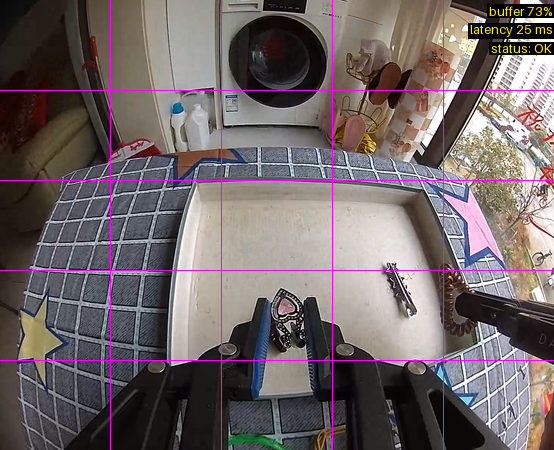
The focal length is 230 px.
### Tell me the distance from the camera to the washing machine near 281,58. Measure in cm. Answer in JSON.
{"answer_cm": 87.6}

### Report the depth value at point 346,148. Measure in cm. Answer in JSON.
{"answer_cm": 122.7}

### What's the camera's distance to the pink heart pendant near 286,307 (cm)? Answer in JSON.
{"answer_cm": 13.6}

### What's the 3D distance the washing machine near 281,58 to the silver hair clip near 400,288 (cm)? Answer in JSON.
{"answer_cm": 107.5}

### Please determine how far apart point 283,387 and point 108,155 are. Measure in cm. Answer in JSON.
{"answer_cm": 132.7}

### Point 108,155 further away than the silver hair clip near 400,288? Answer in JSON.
{"answer": true}

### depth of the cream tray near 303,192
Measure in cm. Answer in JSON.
{"answer_cm": 26.9}

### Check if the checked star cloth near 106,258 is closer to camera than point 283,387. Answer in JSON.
{"answer": false}

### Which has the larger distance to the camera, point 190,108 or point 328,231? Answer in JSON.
{"answer": "point 190,108"}

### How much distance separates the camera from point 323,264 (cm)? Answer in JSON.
{"answer_cm": 23.0}

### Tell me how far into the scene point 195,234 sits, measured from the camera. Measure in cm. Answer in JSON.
{"answer_cm": 24.0}

